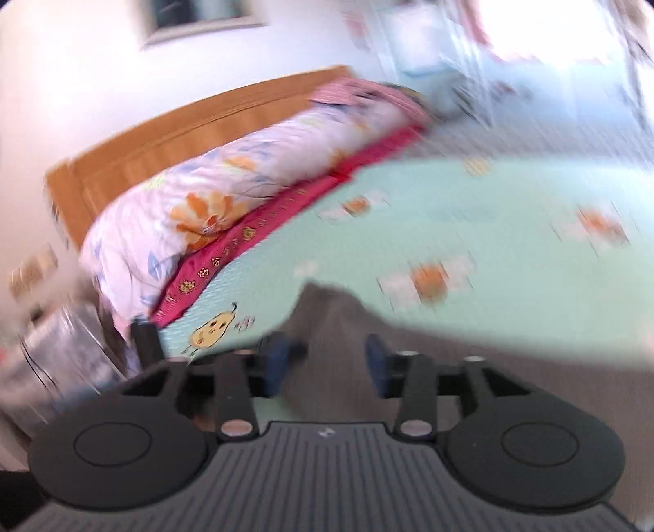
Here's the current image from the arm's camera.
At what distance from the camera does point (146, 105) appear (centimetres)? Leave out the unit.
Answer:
96.6
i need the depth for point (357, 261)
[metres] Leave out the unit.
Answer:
0.523
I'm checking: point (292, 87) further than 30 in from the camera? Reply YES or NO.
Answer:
YES.
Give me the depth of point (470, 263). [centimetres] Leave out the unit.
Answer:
41.0
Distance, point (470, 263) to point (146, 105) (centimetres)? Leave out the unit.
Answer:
129.6
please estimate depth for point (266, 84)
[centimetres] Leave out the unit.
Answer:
122.7
